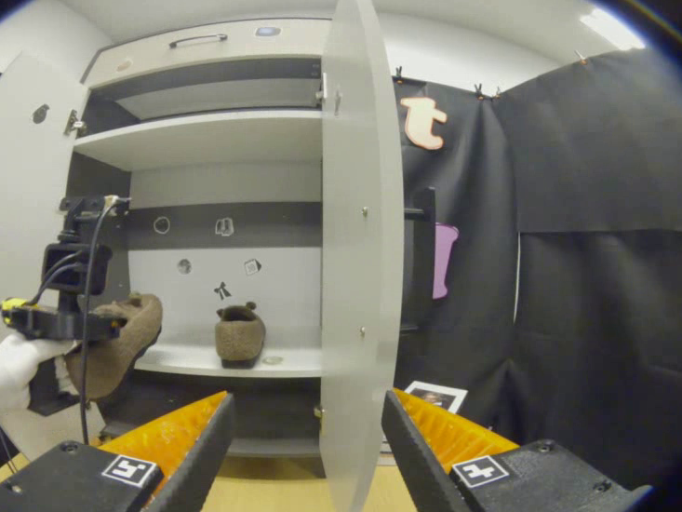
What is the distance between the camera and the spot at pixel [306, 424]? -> Close to 51.6 cm.
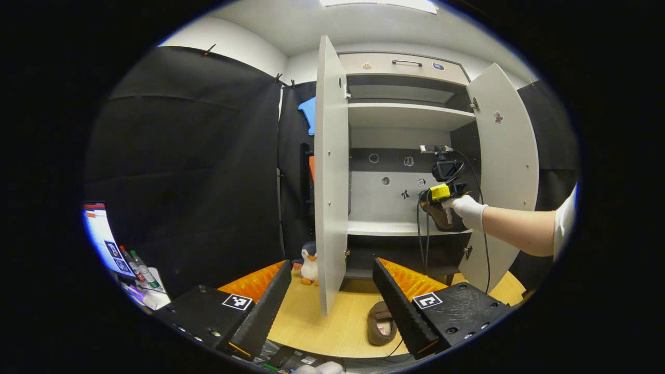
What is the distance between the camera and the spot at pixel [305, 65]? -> Close to 106.4 cm.
